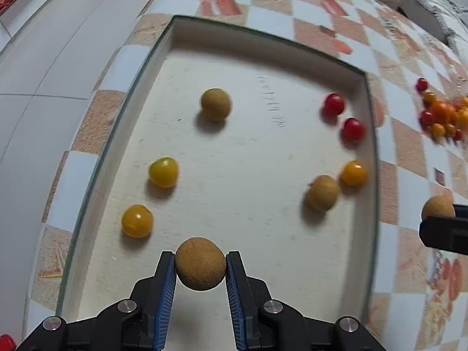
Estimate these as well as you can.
- A rangefinder aimed at the yellow tomato seen at (163,171) accidentally measured the tan round fruit seen at (199,258) instead. Is the resulting reading for the yellow tomato seen at (163,171) too low or too high?
= too low
- If the tan round fruit seen at (199,258) gets picked up only if it is not farther from the camera than the yellow tomato seen at (163,171), does the tan round fruit seen at (199,258) get picked up?
= yes
